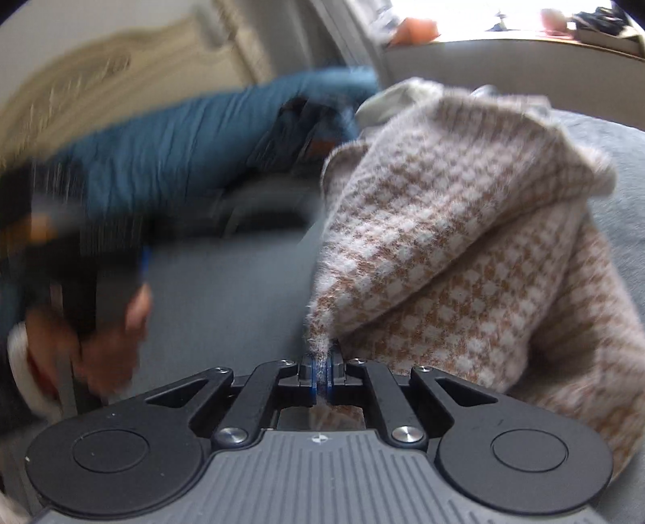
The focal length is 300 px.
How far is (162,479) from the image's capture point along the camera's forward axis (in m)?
0.040

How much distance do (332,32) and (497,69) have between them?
0.784 meters

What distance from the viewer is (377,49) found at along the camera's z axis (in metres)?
1.242

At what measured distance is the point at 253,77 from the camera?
1.169 metres

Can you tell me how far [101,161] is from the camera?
2.084 ft

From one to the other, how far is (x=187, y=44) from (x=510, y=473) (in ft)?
4.929

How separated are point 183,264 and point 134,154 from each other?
0.375 meters

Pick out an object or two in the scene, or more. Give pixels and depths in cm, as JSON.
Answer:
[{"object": "blue pillow", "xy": [194, 137], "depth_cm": 66.7}]

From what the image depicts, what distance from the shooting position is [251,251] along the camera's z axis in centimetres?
48.2

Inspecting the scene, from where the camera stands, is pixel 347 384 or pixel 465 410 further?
pixel 347 384

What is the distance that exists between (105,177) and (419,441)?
845mm

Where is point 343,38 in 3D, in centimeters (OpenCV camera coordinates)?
(11.2, -115.9, 112.0)

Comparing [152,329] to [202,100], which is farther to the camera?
[202,100]

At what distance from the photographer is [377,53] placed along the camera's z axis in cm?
124.9

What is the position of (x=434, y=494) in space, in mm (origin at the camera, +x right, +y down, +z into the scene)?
(20, 38, 39)

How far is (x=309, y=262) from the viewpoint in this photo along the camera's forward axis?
406 millimetres

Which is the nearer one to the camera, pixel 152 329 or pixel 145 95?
pixel 152 329

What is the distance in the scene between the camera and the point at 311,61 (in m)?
1.304
